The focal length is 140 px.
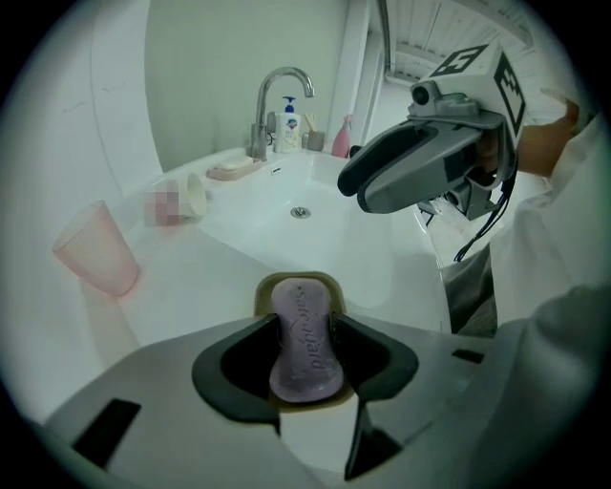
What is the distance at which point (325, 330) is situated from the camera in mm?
89

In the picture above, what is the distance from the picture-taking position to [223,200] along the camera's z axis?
0.879 ft

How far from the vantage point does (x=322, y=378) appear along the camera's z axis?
0.227 feet

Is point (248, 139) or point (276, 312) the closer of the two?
point (276, 312)

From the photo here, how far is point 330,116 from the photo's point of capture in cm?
115.8

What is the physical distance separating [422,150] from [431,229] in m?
2.378

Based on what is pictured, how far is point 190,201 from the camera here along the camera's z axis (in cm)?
17.6

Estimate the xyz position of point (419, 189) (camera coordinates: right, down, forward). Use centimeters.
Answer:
(6.8, -3.3, 7.0)

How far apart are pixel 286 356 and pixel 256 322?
0.033 metres

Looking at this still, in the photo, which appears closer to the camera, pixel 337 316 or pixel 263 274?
pixel 337 316

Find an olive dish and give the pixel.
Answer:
(301, 280)

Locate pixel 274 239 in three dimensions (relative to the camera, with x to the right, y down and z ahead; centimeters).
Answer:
(-8.3, -1.5, 38.0)

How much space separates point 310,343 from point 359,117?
2.791 metres

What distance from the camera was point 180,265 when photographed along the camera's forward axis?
148mm

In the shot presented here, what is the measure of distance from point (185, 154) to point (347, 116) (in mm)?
654

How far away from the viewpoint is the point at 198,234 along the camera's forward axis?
187 millimetres

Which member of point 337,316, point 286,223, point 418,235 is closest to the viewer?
point 337,316

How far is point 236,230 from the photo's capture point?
1.063ft
